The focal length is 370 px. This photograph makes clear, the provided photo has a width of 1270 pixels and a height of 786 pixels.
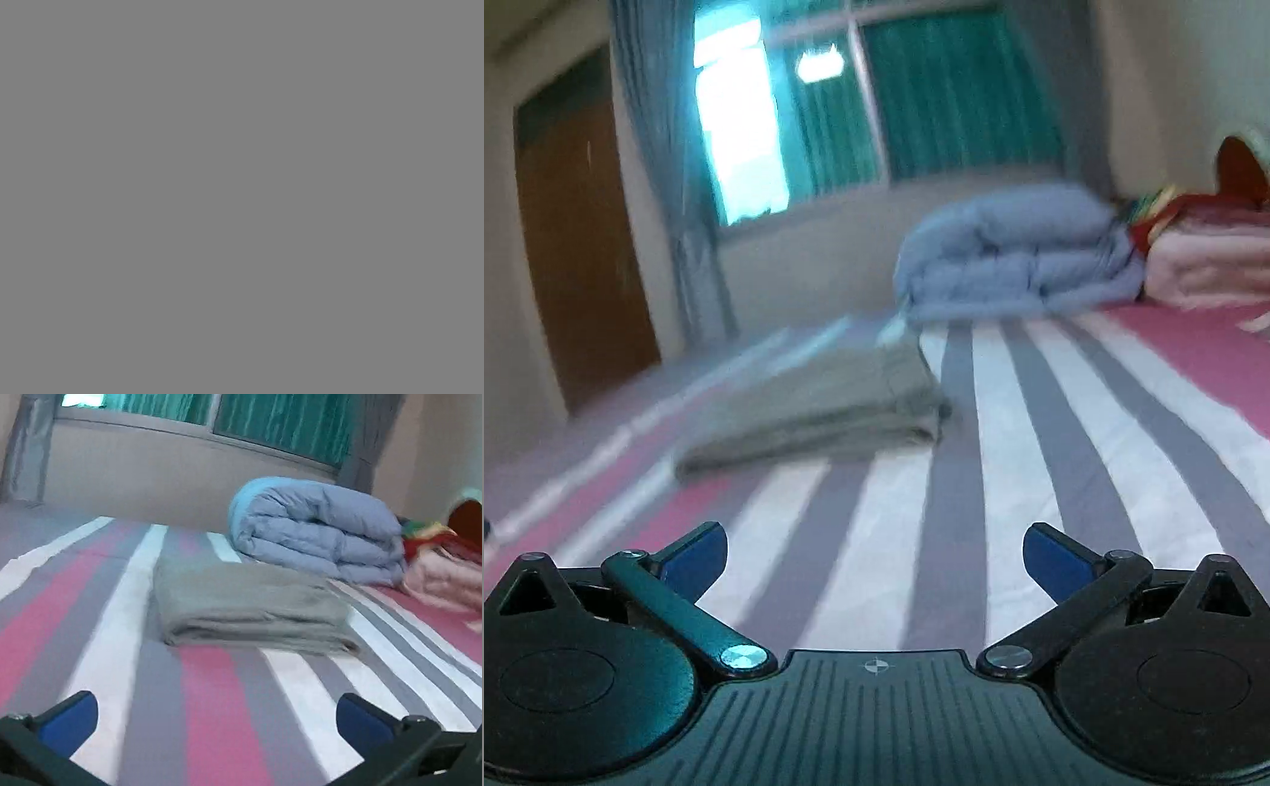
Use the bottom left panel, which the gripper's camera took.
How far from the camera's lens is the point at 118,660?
33.2cm

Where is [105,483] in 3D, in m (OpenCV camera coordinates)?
(-0.621, -0.504, 1.589)

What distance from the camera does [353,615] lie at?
2.208 feet

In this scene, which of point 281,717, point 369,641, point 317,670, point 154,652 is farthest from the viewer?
point 369,641

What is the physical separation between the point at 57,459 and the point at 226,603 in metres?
1.464

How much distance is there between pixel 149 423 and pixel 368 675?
5.158 ft

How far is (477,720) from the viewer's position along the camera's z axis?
1.196 feet

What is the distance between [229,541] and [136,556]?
47.9cm

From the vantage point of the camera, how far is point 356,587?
0.976 metres

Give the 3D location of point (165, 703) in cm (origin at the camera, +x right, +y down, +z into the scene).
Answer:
(-6.1, 9.4, 28.9)

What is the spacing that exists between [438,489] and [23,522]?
72.72 inches

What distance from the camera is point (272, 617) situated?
0.480 m

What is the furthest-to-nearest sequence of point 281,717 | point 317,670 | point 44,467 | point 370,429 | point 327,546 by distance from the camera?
point 370,429 → point 44,467 → point 327,546 → point 317,670 → point 281,717

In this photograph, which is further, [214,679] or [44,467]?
[44,467]

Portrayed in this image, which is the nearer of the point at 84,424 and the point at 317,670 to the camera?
the point at 317,670

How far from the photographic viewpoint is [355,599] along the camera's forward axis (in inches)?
31.88

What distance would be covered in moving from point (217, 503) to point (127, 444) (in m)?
0.520

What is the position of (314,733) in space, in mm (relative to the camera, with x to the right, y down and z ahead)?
(64, 121, 294)

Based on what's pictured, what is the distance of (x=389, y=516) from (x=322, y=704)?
2.745ft

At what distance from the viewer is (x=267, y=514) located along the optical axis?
99.5 centimetres

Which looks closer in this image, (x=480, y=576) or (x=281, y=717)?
(x=281, y=717)

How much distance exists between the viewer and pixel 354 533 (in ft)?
3.396

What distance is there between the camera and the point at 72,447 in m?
1.504
